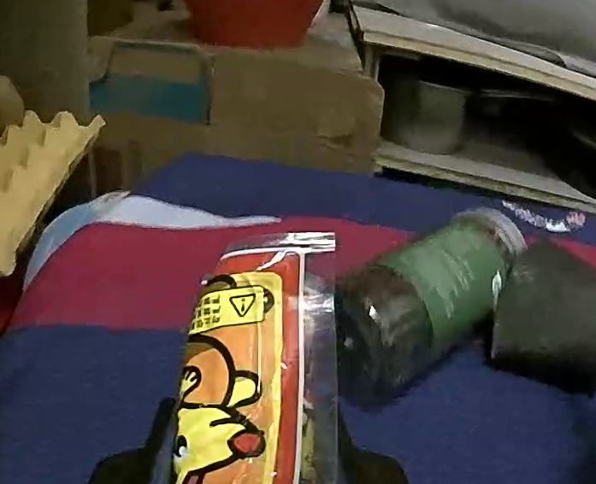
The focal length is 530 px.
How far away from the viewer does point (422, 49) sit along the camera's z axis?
67.9cm

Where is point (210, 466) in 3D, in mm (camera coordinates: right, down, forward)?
(-16, 43, 93)

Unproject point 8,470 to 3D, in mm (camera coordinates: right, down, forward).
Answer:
(-115, 91, 175)

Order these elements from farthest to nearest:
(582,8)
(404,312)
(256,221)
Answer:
(582,8) > (256,221) > (404,312)

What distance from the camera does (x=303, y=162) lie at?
63.0 cm

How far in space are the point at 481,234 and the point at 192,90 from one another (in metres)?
0.44

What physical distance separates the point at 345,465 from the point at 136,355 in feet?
0.56

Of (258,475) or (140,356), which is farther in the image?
(140,356)

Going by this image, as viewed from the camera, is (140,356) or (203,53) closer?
(140,356)

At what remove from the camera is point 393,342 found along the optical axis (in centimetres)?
21.1

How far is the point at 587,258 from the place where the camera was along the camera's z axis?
0.35 metres

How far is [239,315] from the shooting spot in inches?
4.50

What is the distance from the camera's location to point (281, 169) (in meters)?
0.38

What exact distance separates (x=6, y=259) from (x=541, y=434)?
41.3cm

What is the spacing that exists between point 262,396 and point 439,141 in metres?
0.81

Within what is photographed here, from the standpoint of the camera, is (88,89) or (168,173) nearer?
(168,173)

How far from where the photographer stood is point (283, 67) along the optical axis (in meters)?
0.59

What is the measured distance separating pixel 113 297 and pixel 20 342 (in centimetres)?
5.6

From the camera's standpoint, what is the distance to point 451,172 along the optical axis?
32.28 inches

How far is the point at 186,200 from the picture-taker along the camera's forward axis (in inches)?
12.92

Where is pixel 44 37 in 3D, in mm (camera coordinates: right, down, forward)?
(-292, -250, 542)

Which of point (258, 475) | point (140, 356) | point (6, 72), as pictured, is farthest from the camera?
point (6, 72)

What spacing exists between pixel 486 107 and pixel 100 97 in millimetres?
635
